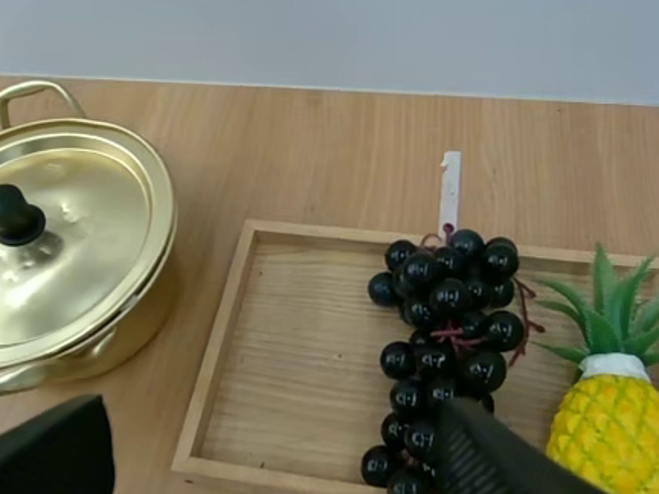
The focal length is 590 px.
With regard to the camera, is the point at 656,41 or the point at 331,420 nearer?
the point at 331,420

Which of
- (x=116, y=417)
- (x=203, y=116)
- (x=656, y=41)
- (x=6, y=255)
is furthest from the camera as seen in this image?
(x=203, y=116)

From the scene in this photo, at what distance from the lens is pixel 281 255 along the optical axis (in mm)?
388

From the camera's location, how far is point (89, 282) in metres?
0.315

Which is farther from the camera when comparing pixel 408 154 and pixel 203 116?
pixel 203 116

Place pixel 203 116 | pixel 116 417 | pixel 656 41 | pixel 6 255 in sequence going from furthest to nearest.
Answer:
1. pixel 203 116
2. pixel 656 41
3. pixel 116 417
4. pixel 6 255

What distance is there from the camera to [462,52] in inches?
16.86

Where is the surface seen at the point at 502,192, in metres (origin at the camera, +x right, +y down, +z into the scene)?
(0.120, -0.037, 0.408)

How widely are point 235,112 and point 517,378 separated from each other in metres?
0.296

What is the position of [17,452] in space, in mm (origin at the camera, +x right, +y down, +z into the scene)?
(-46, 30, 87)

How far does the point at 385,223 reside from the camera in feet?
1.326

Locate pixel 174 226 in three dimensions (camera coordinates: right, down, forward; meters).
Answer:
(-0.086, -0.011, 0.330)

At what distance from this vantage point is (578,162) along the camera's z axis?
41.6 cm

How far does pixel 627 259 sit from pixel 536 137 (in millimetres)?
125

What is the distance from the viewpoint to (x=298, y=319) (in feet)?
1.187

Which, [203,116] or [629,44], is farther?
[203,116]

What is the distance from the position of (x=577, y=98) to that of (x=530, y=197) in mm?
102

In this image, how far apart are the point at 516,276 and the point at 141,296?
0.220 meters

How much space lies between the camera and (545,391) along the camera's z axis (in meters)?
0.323

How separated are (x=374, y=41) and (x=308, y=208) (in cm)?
13.2

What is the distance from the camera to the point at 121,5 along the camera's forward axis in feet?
1.450

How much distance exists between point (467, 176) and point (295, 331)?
168mm

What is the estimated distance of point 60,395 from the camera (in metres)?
0.359
